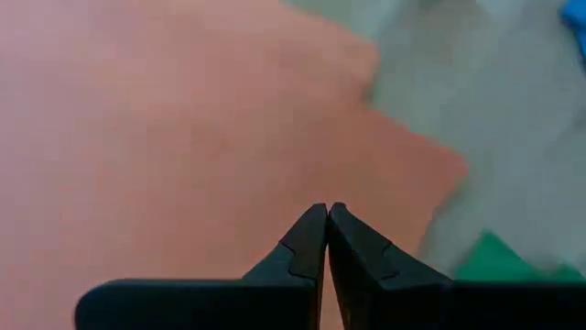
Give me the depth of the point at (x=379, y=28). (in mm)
129
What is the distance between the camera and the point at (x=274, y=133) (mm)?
130
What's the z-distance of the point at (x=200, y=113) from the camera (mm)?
129
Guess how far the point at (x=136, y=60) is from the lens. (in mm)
128
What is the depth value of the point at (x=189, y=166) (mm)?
130
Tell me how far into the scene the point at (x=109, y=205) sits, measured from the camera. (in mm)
130
